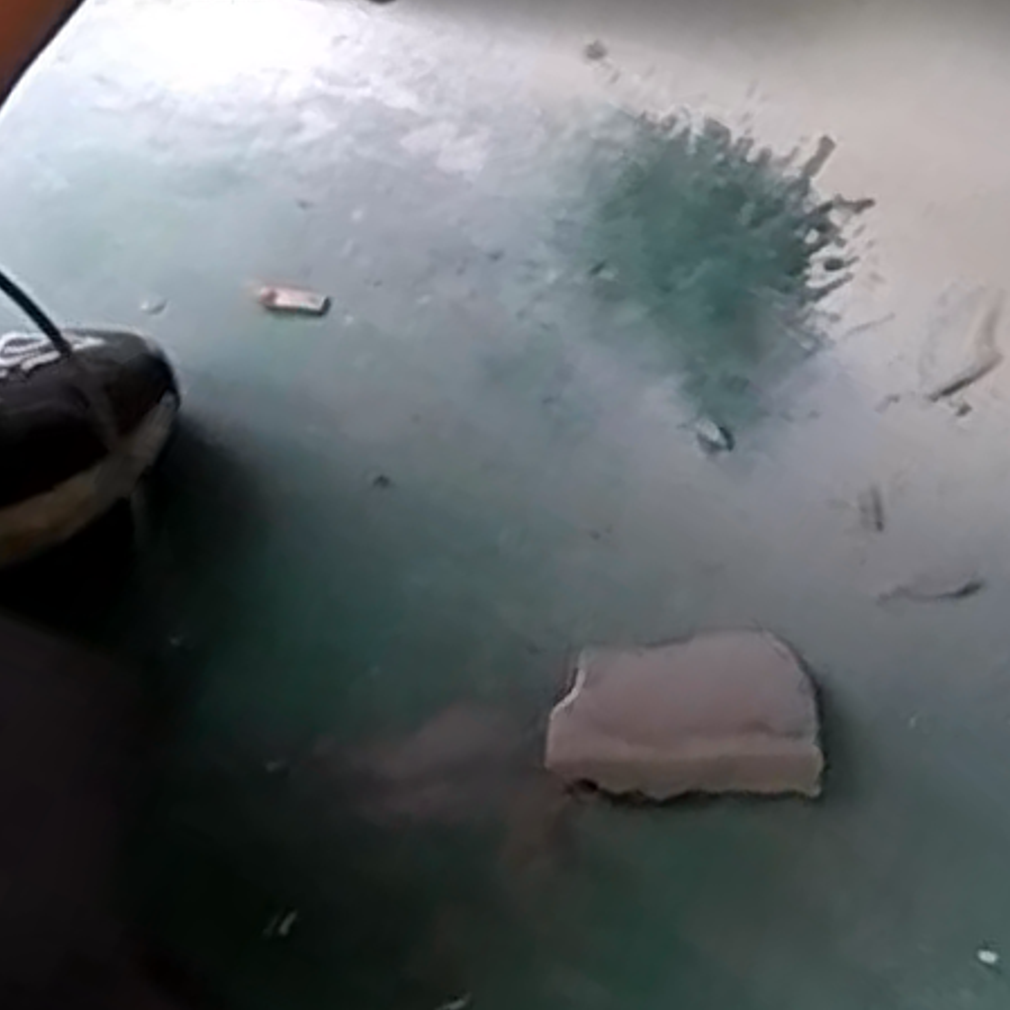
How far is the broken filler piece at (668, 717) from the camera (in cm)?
55.1
